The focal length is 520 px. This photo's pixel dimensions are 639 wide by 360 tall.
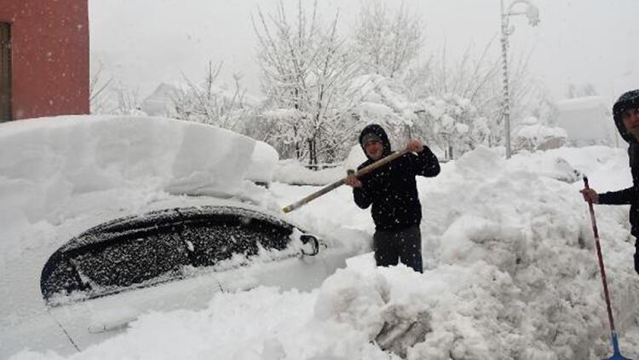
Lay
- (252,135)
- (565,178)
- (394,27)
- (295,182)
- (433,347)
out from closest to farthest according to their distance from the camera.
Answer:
(433,347) < (295,182) < (565,178) < (252,135) < (394,27)

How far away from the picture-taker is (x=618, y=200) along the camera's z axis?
3.76m

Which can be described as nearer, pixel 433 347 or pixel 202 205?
pixel 433 347

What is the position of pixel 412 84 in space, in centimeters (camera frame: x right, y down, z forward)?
(456, -464, 2530)

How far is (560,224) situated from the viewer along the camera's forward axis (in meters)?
4.10

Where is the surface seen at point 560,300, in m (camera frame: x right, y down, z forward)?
(1.56, 0.78, 3.35)

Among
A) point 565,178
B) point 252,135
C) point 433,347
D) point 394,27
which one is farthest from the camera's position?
point 394,27

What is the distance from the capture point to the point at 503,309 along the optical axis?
278 centimetres

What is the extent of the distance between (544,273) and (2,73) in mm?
7236

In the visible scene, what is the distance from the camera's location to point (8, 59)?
23.6 ft

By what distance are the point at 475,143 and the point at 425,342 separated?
2373cm

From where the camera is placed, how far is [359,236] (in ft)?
13.8

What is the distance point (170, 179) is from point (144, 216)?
29cm

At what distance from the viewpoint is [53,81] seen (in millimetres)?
7621

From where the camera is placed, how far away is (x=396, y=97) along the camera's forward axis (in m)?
17.0

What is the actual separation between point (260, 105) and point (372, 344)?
15829 millimetres

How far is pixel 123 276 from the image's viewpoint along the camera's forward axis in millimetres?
2453

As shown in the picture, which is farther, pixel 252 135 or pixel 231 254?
pixel 252 135

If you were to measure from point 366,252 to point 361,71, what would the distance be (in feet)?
56.2

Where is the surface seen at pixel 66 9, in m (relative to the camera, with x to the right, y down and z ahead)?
(-3.86, -2.59, 7.89)

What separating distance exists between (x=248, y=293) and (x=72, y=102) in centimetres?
641

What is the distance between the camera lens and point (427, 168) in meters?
4.09

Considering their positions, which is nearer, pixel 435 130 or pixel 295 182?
pixel 295 182
